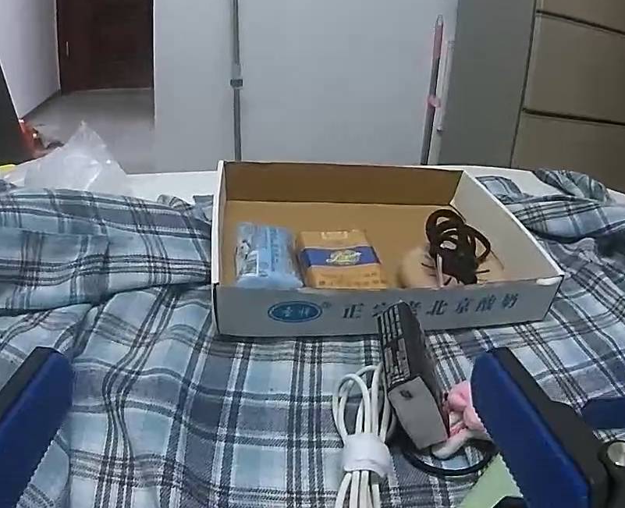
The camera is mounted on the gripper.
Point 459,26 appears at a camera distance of 1356 millimeters.
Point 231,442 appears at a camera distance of 225 millimeters.
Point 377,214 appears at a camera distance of 441 millimeters.
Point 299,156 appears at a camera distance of 1525 millimeters.
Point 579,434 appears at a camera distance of 75 millimeters.
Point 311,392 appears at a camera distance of 260 millimeters.
